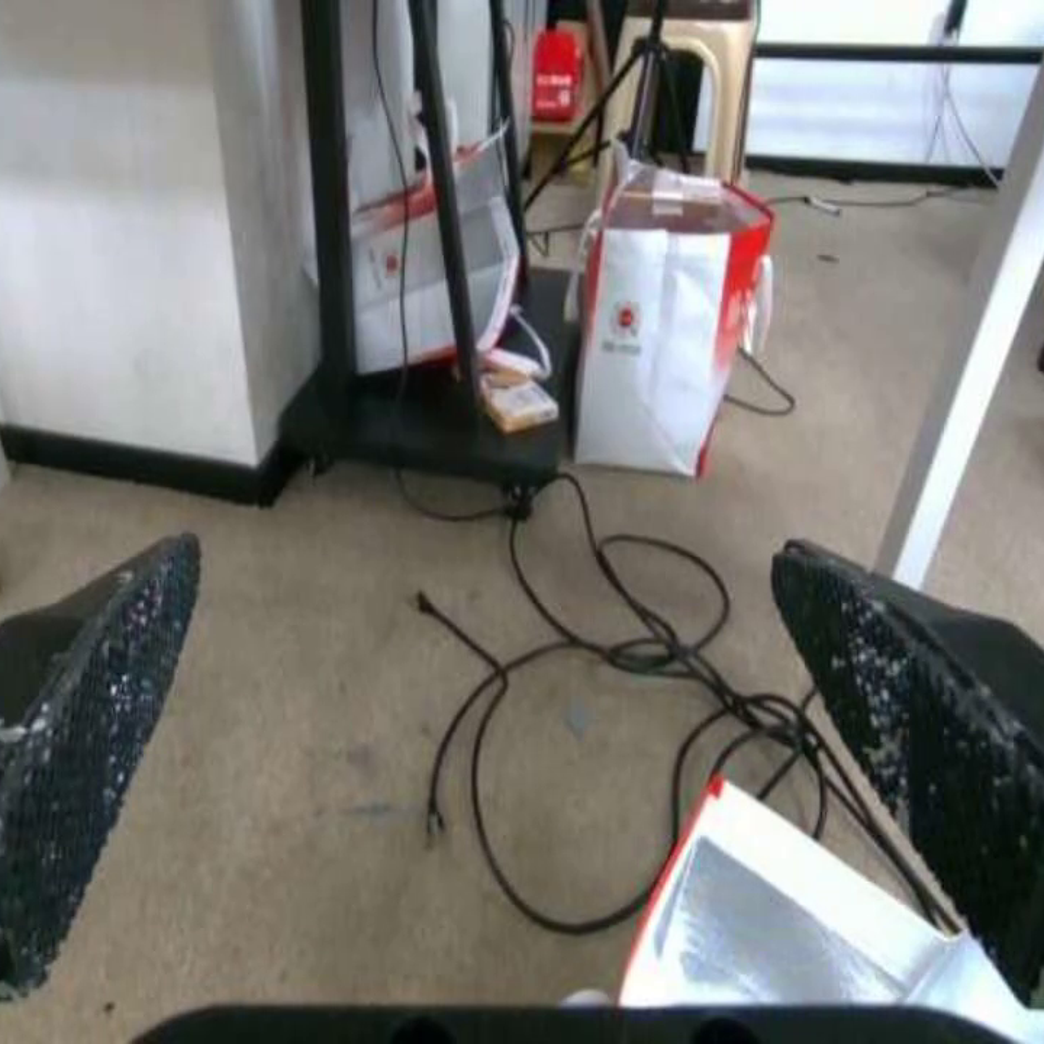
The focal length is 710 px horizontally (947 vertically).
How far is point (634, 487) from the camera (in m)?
1.061
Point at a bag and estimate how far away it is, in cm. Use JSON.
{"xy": [676, 244], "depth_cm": 96.0}
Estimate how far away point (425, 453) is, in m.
0.994
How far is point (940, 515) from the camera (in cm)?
66.8
